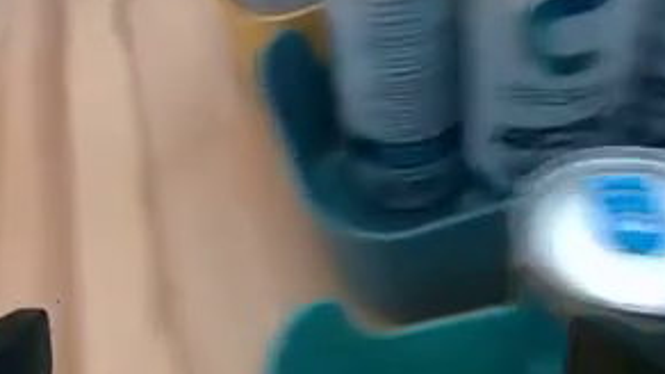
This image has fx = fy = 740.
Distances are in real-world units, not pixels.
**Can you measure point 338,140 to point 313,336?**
16.6 centimetres

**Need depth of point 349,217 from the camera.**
36.9 centimetres

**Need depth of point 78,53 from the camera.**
50.7 centimetres

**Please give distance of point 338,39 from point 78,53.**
26.9 centimetres

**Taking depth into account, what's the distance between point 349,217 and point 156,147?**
13.4 centimetres

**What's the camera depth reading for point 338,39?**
31.0 centimetres

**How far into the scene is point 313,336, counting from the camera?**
24.4 centimetres

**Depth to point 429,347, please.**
26.9 centimetres

